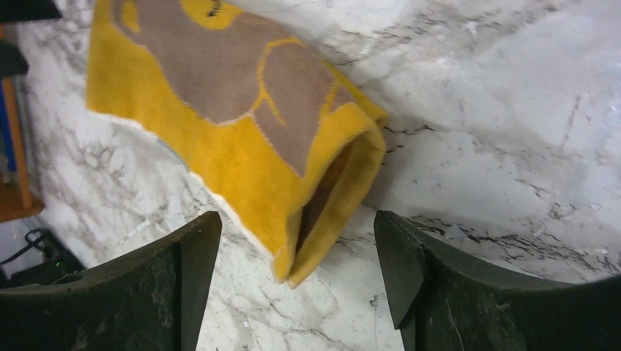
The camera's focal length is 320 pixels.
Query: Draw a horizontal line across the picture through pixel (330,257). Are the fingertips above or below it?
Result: Above.
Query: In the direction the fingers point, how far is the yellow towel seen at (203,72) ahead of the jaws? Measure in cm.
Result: ~9.6 centimetres.
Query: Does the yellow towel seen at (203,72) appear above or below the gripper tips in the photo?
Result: Above.
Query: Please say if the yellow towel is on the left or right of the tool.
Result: Left.
